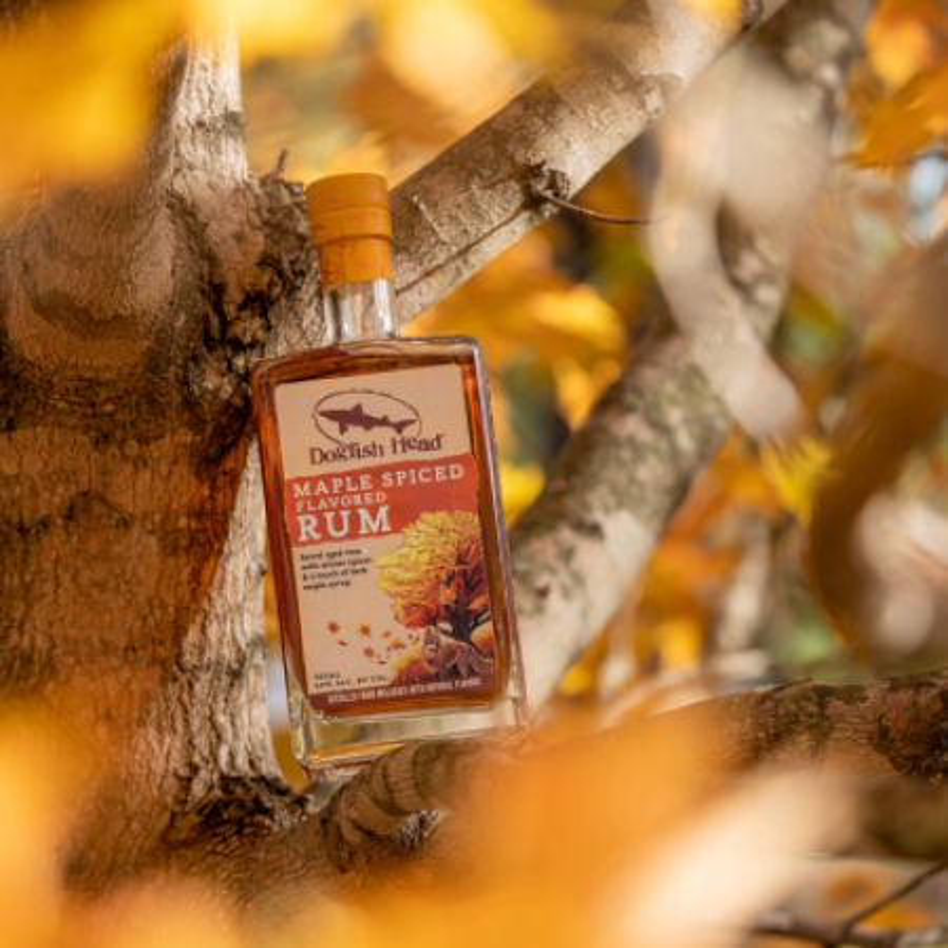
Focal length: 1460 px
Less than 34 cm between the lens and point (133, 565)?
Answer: no
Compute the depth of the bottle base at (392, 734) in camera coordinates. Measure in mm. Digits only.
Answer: 597
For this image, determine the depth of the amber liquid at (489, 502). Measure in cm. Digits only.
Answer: 58.4
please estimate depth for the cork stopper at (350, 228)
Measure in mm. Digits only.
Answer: 558
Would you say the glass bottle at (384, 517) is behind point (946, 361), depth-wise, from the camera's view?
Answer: no
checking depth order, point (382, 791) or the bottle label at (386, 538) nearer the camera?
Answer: point (382, 791)
